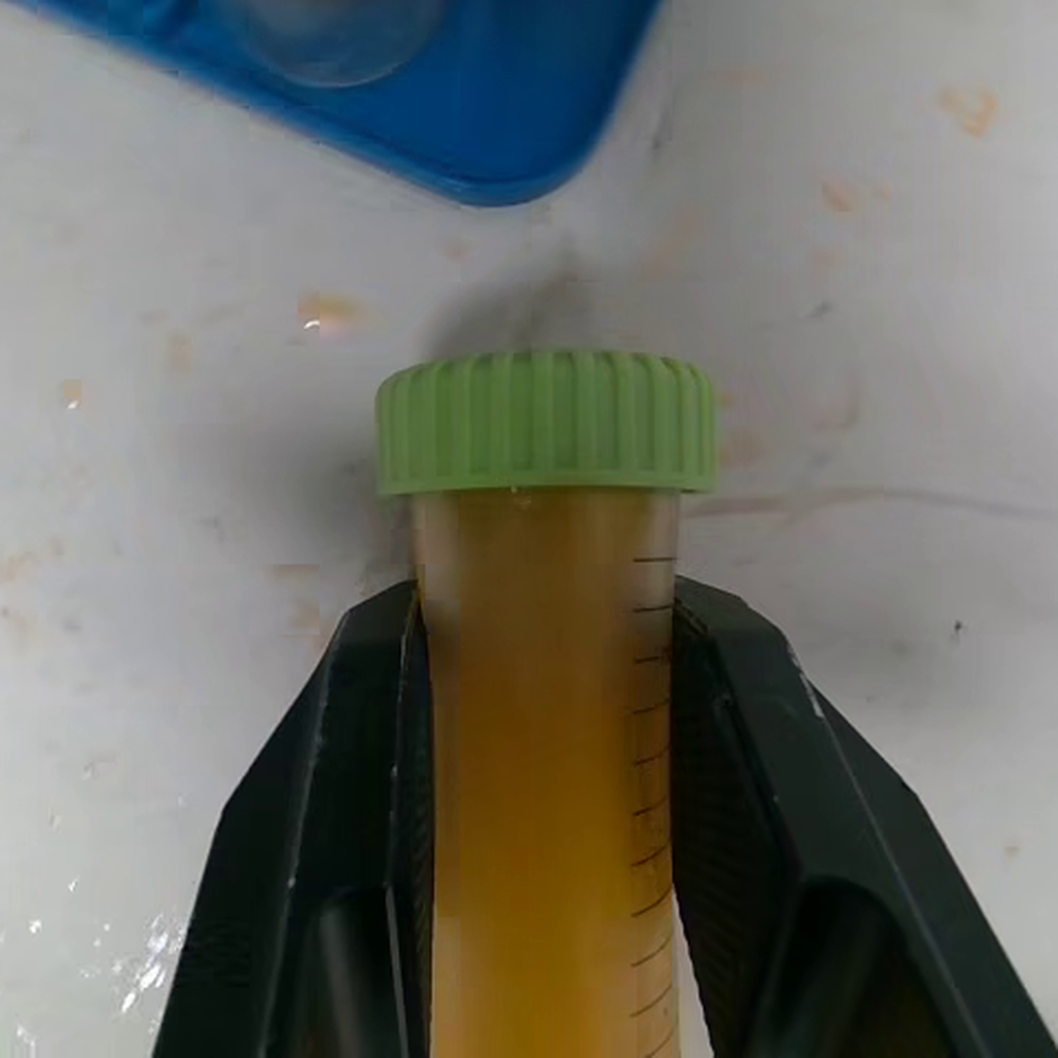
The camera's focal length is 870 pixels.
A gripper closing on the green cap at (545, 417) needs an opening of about 1.2 cm.
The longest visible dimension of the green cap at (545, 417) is 3.4 cm.
